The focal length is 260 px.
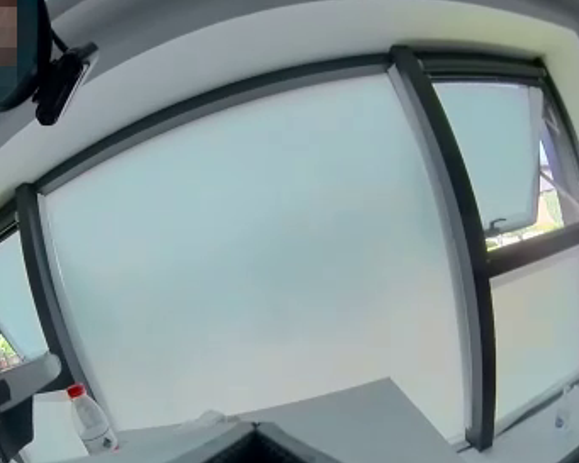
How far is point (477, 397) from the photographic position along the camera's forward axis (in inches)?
30.26

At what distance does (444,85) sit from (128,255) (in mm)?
1502

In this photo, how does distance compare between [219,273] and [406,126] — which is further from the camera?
[406,126]

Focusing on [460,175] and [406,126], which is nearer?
[460,175]

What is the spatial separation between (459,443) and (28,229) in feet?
6.94

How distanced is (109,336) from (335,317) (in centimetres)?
91.8

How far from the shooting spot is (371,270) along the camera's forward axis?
2.991 feet

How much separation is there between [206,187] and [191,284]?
36.3 centimetres

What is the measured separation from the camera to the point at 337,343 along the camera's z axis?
34.36 inches

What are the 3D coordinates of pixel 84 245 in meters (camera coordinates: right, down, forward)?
(-0.851, 0.017, 0.886)

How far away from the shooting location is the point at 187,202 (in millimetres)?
921

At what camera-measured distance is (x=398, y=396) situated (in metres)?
0.46

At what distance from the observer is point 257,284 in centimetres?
89.0

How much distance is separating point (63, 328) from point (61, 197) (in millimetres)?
581

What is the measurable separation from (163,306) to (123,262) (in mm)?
247

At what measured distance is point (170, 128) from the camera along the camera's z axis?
0.94 metres

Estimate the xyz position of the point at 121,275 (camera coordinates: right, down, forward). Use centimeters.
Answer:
(-66.0, 14.9, 87.5)

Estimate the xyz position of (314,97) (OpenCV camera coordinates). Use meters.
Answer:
(0.104, -0.523, 0.993)

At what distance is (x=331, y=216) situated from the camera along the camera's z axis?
0.93 m

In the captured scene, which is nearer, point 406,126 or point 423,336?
point 423,336

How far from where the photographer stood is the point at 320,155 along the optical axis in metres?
0.96
